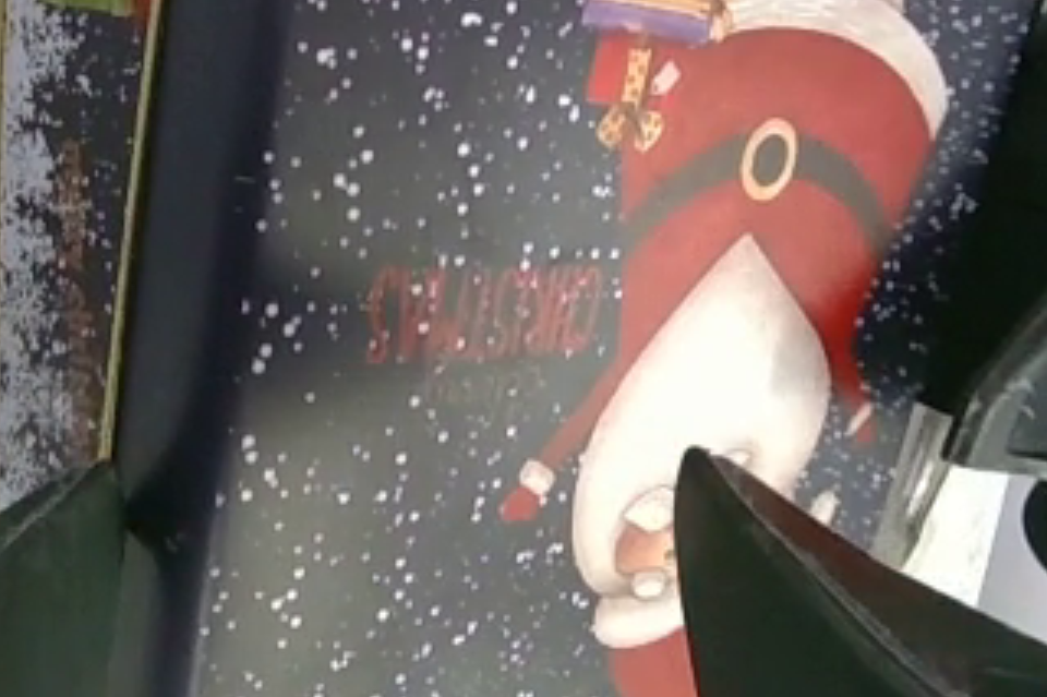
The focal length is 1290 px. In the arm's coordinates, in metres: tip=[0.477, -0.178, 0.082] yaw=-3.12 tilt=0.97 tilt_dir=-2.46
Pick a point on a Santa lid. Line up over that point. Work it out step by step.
Santa lid: at (551, 279)
Going straight down, the gripper lands at: (338, 454)
Error right in the picture ≈ 0.034 m
Error up in the picture ≈ 0.014 m
Picture right, in the arm's axes = (cos(yaw), sin(yaw)) = (cos(-3.12), sin(-3.12)) = (-1.000, -0.022)
Picture up, in the arm's axes = (-sin(yaw), cos(yaw)) = (0.022, -1.000)
Move = error right · picture right + error up · picture up = 0.034 · (-1.000, -0.022) + 0.014 · (0.022, -1.000) = (-0.034, -0.015) m
New position = tip + move = (0.477, -0.178) + (-0.034, -0.015) = (0.443, -0.193) m
Distance to move = √((-0.034)² + (-0.015)²) = 0.037 m
Lined up before moving (within 0.02 m)? 0.037 ≥ 0.02, so no
